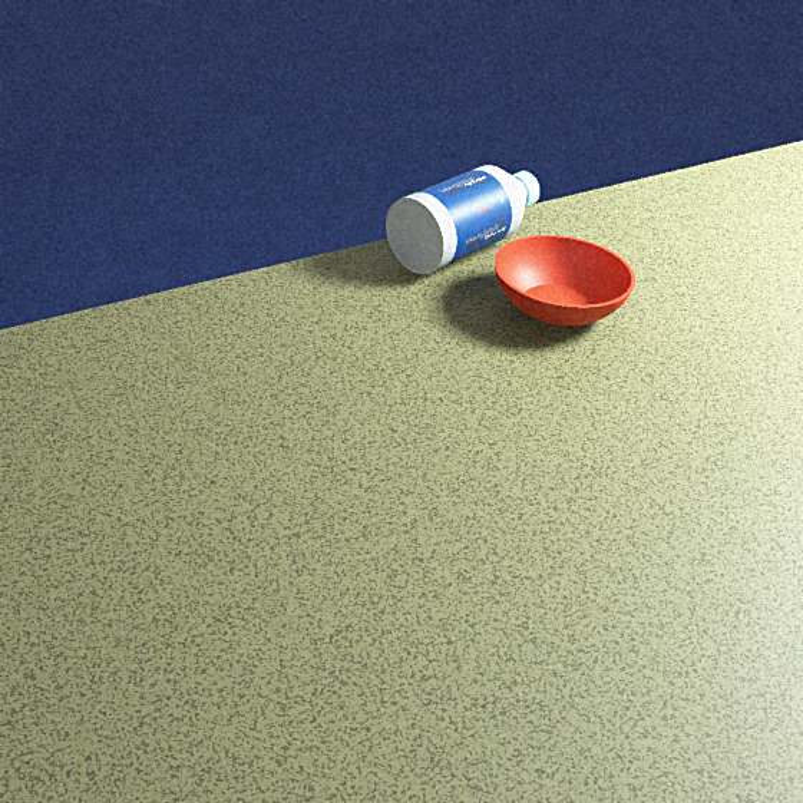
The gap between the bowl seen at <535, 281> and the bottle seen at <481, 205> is 0.025 m.
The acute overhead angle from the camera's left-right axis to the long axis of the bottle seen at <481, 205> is 46°.
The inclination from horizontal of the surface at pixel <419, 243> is 90°.
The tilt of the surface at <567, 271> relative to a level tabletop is 43°.
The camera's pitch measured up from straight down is 54°.
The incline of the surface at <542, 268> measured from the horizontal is 45°.
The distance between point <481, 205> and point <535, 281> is 0.075 m.
